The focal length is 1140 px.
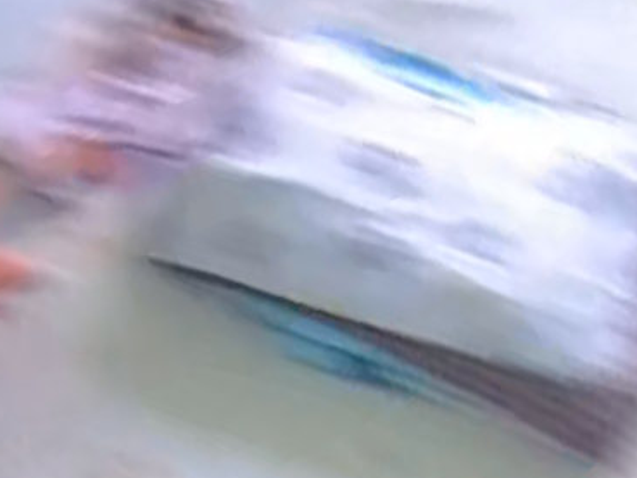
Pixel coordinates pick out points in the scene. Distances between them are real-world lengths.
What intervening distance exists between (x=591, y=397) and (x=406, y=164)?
0.20 metres

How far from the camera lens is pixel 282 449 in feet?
2.63

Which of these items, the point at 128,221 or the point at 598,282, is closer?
the point at 598,282

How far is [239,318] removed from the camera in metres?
0.81

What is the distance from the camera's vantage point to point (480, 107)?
0.86 meters

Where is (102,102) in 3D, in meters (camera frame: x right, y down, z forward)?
(-0.188, -0.119, 1.006)

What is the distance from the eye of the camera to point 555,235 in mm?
765

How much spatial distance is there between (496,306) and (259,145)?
220 millimetres

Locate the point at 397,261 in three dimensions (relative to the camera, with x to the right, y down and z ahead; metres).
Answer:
(0.055, 0.015, 0.786)

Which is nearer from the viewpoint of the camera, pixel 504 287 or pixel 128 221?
pixel 504 287

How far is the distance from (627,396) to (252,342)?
0.861 feet

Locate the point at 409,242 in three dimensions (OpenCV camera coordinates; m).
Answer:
(0.063, 0.002, 0.782)

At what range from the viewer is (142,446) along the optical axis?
81.4cm

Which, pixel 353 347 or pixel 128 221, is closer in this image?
pixel 353 347

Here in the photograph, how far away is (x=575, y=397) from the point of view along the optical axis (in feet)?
2.49

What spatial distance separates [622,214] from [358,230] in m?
0.18

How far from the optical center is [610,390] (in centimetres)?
75.3

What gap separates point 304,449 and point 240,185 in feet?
0.62

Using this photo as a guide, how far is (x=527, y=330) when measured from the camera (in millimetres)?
762

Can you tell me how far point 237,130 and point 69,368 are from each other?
228 mm

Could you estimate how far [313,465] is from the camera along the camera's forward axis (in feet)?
2.58
